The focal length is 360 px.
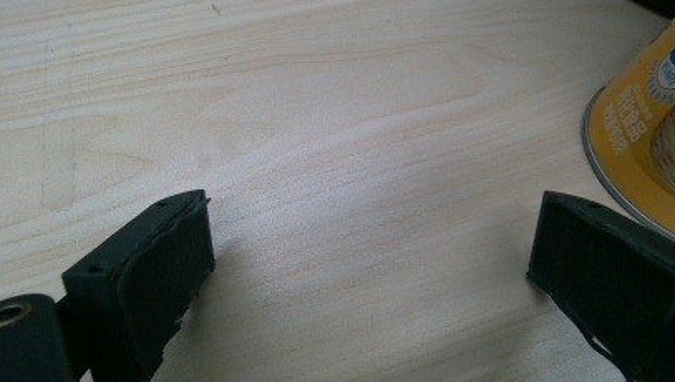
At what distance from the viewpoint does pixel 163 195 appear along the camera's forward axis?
0.110m

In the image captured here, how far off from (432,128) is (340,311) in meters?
0.067

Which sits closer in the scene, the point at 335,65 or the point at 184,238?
the point at 184,238

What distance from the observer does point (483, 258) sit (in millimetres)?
100

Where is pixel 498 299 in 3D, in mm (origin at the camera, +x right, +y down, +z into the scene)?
(43, 29, 95)

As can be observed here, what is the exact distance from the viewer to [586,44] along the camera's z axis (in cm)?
14.0

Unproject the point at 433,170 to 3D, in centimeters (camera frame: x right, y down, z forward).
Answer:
(3.0, -0.7, 11.4)

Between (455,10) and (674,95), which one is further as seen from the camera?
(455,10)

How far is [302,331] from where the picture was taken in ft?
0.301

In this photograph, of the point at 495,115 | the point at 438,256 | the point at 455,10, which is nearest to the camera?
the point at 438,256

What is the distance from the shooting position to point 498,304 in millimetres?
95

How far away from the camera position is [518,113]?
4.87 inches

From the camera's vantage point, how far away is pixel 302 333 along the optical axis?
3.61 inches

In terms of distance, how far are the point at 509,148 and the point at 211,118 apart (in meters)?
0.101

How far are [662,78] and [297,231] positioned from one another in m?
0.104

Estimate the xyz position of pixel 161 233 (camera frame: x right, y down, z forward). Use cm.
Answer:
(-3.4, 0.8, 6.9)

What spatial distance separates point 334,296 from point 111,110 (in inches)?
3.95

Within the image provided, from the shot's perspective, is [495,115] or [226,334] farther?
[495,115]

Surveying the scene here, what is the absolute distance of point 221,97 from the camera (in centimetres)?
12.8

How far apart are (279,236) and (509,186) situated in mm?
72

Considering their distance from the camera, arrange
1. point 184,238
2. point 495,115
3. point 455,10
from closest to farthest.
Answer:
1. point 184,238
2. point 495,115
3. point 455,10

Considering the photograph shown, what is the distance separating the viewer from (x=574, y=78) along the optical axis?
0.131 meters

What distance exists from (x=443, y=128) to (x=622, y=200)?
0.056 metres
